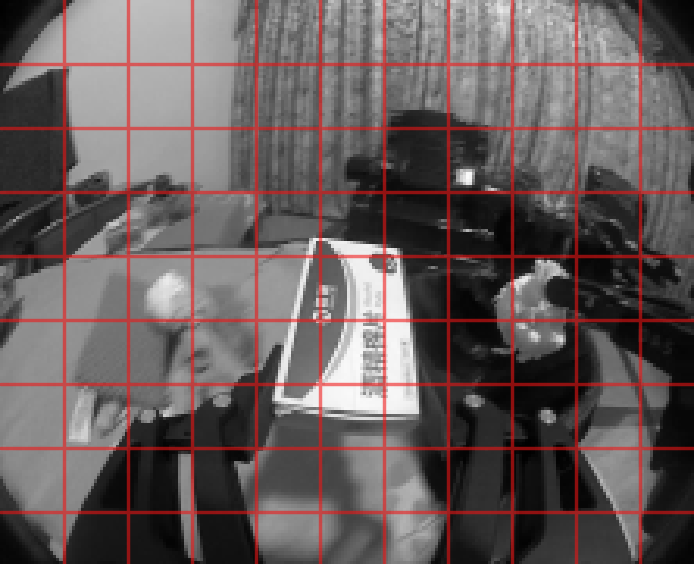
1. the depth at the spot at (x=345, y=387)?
Somewhere near 9.1 centimetres.
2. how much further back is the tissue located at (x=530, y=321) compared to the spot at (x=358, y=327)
I'd say 4.3 centimetres.
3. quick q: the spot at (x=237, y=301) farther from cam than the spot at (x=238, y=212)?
No.
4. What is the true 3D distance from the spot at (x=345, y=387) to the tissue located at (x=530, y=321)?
They're about 14.1 centimetres apart.
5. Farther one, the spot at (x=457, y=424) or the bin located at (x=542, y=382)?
Probably the bin located at (x=542, y=382).
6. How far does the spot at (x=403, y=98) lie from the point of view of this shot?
Close to 158.6 centimetres.
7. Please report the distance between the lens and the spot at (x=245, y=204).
Depth: 97.9 centimetres.
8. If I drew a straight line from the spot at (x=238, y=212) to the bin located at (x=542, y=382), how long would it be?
I get 95.4 centimetres.
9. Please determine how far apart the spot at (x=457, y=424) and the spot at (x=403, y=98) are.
About 210.9 centimetres apart.
